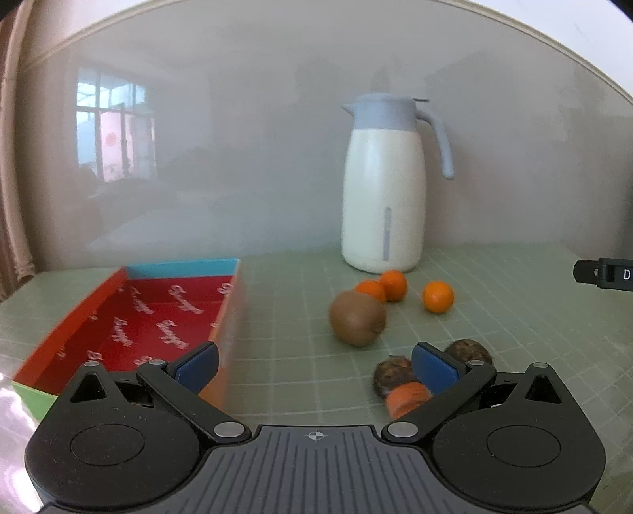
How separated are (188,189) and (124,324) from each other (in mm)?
286

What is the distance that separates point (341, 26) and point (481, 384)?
1.893 feet

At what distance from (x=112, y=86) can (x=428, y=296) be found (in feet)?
2.21

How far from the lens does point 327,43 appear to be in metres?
0.41

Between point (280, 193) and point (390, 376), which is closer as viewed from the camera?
point (390, 376)

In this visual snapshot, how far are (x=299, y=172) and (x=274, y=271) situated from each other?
18.2cm

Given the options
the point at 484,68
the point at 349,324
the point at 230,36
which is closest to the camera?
the point at 349,324

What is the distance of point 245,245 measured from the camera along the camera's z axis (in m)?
0.54

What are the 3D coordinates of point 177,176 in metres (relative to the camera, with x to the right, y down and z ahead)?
(-0.255, -0.178, 0.483)

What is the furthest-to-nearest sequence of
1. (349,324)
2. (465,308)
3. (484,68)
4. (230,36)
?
1. (484,68)
2. (230,36)
3. (465,308)
4. (349,324)

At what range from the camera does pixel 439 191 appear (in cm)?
52.4

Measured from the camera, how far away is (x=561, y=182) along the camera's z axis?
1.718 ft

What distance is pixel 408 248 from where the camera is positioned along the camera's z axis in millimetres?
426

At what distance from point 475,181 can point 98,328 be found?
673mm

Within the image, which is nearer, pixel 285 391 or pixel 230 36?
pixel 285 391

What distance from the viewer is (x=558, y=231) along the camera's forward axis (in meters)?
0.57

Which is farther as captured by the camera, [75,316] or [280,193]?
[280,193]

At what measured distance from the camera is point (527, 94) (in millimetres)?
443

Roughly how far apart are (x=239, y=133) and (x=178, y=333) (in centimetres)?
35.2

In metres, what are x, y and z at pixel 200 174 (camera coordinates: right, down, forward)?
(-0.209, -0.179, 0.486)

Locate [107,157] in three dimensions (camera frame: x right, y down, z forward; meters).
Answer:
(-0.417, -0.232, 0.450)

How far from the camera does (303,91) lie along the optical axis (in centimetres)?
44.4

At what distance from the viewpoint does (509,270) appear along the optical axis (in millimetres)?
436
